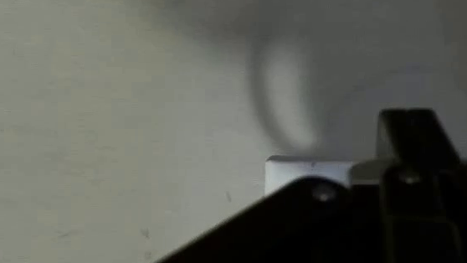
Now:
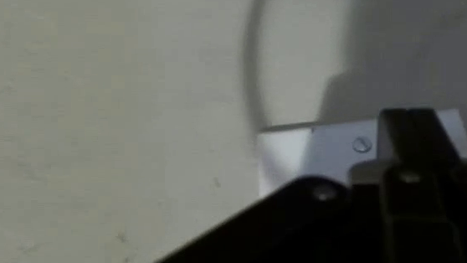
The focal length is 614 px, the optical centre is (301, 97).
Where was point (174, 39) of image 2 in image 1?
[197, 68]
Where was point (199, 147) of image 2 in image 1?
[214, 165]
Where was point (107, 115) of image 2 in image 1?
[136, 127]
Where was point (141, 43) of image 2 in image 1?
[168, 67]
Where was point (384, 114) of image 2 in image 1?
on the gripper
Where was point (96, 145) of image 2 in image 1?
[126, 152]
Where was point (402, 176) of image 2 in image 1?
on the gripper
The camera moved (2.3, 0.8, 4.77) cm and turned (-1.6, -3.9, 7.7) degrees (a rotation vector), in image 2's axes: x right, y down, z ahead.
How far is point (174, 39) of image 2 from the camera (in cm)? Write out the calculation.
In image 1: (197, 68)
Lens distortion: small
Without the rotation = (197, 68) rotated by (1.6, 3.9, -7.7) degrees = (235, 62)
Parallax in x = 235 − 174 = 61 px
Pixels from centre = 235 − 301 = -66 px
Depth = (focal length × move right − pixels from centre × move ahead) / parallax = (614 × 2.3 − (-66) × 4.77) / 61 = (1412.2 − (-314.82)) / 61 = 1727.02 / 61 = 28.3 cm
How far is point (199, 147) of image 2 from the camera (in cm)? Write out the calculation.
In image 1: (214, 165)
Lens distortion: small
Without the rotation = (214, 165) rotated by (1.6, 3.9, -7.7) degrees = (265, 155)
Parallax in x = 265 − 199 = 66 px
Pixels from centre = 265 − 301 = -36 px
Depth = (focal length × move right − pixels from centre × move ahead) / parallax = (614 × 2.3 − (-36) × 4.77) / 66 = (1412.2 − (-171.72)) / 66 = 1583.92 / 66 = 24.0 cm
